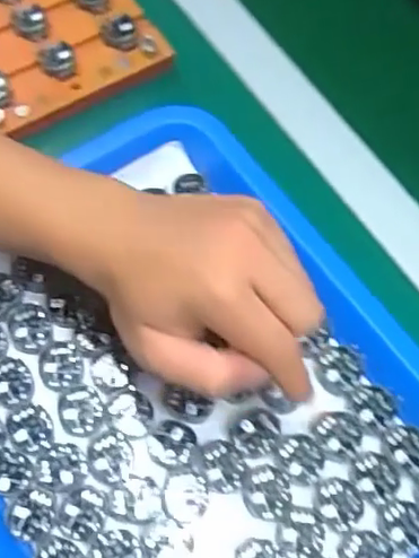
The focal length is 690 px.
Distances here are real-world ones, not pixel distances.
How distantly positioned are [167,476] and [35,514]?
2.89 inches

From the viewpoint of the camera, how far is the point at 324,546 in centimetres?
35.8

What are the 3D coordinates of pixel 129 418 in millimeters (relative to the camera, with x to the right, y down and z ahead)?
(-46, 80, 386)

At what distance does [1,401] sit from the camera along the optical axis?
38.7 centimetres

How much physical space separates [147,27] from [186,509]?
33.6cm

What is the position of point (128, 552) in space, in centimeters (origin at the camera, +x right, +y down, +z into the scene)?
(-4.3, 14.5, 35.4)

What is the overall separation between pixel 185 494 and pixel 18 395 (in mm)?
111

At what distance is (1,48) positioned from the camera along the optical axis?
496 millimetres

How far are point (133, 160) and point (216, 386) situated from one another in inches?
8.00

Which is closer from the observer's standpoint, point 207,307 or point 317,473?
point 207,307

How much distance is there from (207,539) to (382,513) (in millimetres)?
97

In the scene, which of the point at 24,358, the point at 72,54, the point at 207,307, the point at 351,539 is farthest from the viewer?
the point at 72,54

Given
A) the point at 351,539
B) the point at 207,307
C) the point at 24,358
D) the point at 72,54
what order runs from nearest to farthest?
1. the point at 207,307
2. the point at 351,539
3. the point at 24,358
4. the point at 72,54

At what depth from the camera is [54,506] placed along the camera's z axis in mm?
362

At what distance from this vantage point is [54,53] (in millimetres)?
492

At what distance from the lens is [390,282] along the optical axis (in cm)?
45.9

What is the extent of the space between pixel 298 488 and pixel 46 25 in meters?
0.368

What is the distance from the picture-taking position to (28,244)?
367 millimetres

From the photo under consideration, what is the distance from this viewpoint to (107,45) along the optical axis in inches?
19.80

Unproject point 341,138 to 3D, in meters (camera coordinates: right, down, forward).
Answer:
(0.094, -0.099, 0.500)

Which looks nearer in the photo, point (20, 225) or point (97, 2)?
point (20, 225)

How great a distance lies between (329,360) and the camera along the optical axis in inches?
16.03

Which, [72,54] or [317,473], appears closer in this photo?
[317,473]
